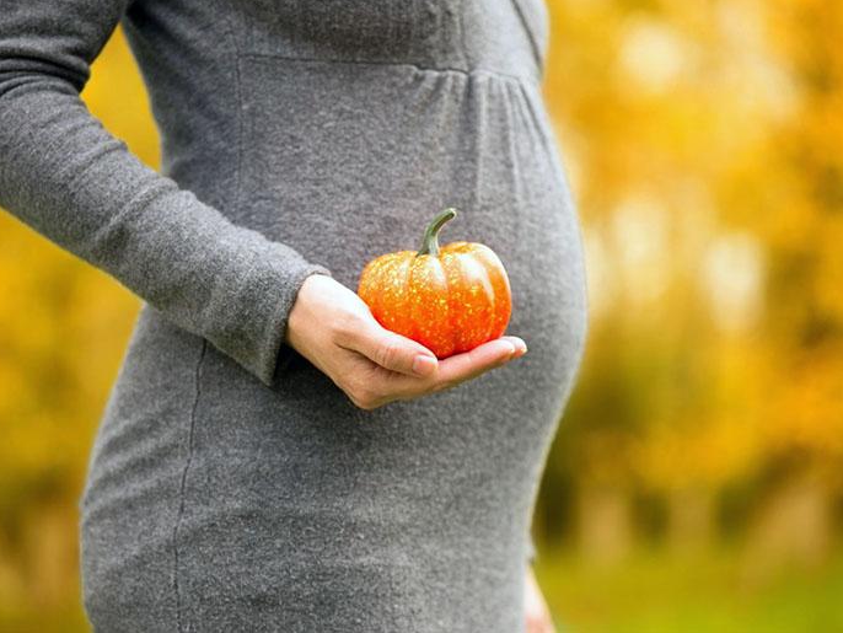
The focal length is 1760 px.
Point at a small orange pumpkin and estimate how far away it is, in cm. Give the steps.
Position in the image: (440, 293)
Edges: (360, 279), (510, 304)
Size in pixels = sqrt((510 - 360)^2 + (304 - 279)^2) = 152 px
Actual size ≈ 10.0 cm
Distance = focal length * actual size / size in pixels = 1760 * 10.0 / 152 = 115.8 cm
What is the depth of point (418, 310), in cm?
114.9
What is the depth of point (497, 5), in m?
1.31
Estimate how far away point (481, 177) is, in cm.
126.5
